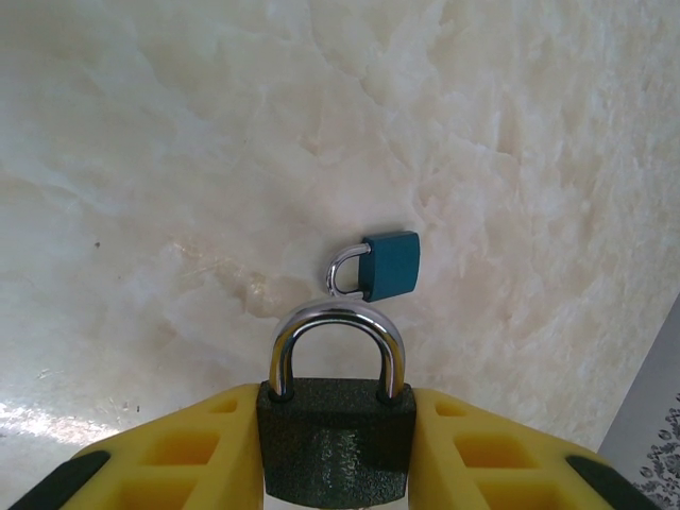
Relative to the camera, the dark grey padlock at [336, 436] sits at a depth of 0.083 m.
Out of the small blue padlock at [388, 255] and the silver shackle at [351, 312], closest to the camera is the silver shackle.
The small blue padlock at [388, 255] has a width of 0.037 m.
